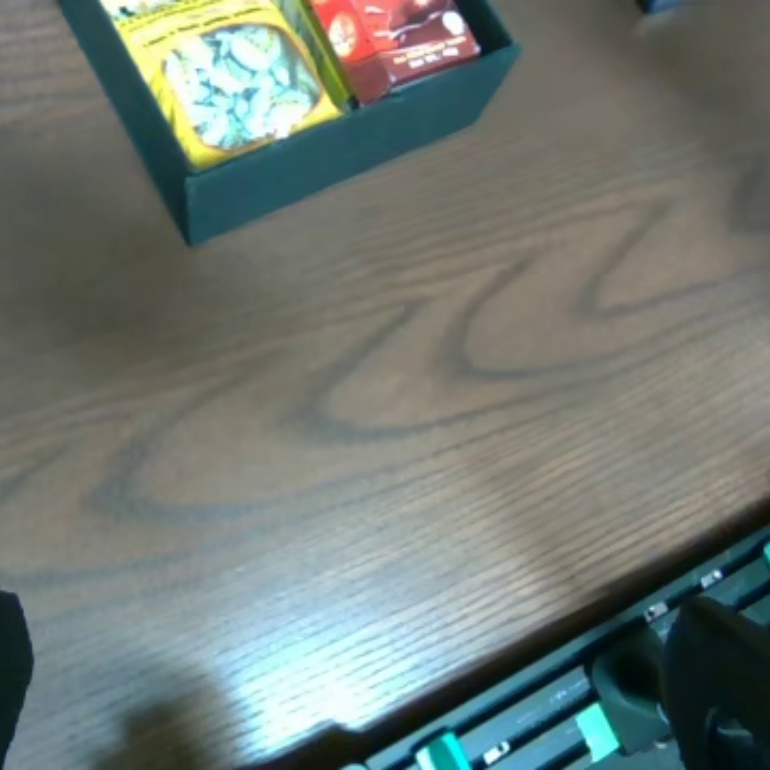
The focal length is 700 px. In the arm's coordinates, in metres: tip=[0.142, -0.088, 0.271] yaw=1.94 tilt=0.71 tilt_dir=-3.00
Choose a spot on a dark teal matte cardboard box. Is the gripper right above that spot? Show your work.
Dark teal matte cardboard box: at (223, 195)
Going straight down, the gripper lands at: (237, 572)
Offset right in the image ≈ -0.017 m
Offset up in the image ≈ 0.191 m
Image right, in the arm's axes = (cos(yaw), sin(yaw)) = (cos(1.94), sin(1.94)) = (-0.361, 0.933)
Image up, in the arm's axes = (-sin(yaw), cos(yaw)) = (-0.933, -0.361)
Move = offset right × image right + offset up × image up = -0.017 × (-0.361, 0.933) + 0.191 × (-0.933, -0.361) = (-0.172, -0.085) m
Target = tip + move = (0.142, -0.088) + (-0.172, -0.085) = (-0.030, -0.173) m
Length of the move = √((-0.172)² + (-0.085)²) = 0.192 m
Lined up (within 0.02 m)? 0.192 ≥ 0.02, so no
